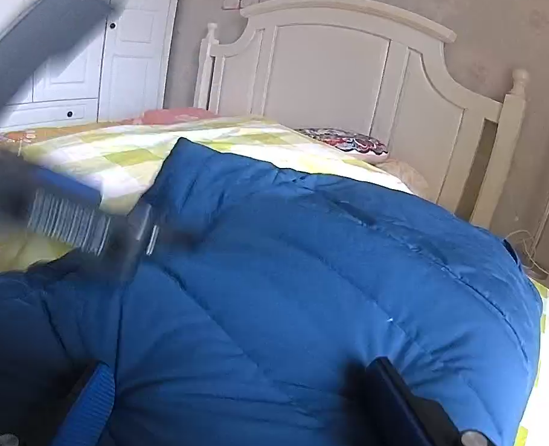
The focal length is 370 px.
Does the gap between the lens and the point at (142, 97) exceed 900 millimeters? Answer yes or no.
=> Yes.
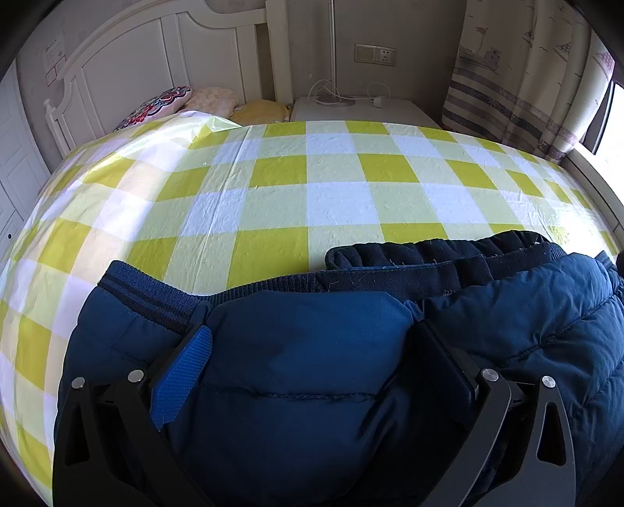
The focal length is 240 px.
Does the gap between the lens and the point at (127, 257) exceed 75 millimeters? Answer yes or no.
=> Yes.
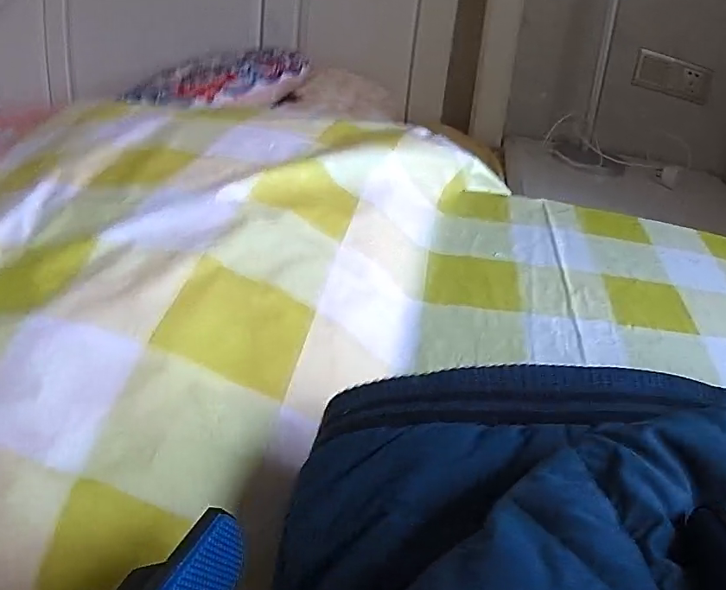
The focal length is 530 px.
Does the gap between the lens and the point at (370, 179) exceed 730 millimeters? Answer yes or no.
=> No.
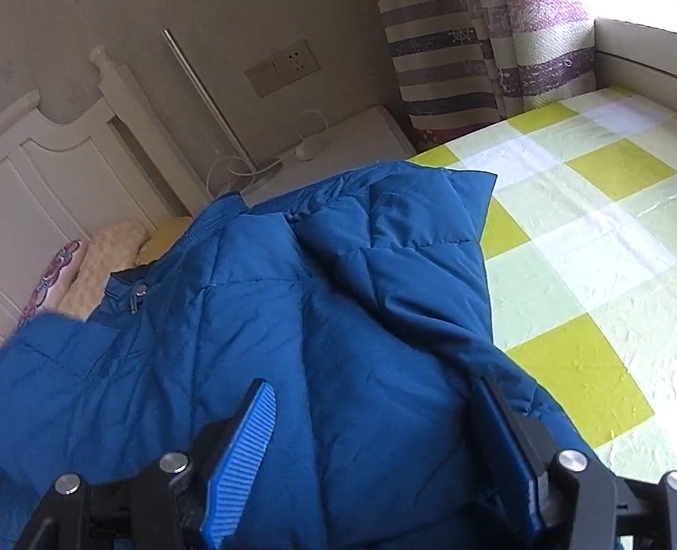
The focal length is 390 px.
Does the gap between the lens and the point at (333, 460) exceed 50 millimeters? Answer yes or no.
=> Yes.
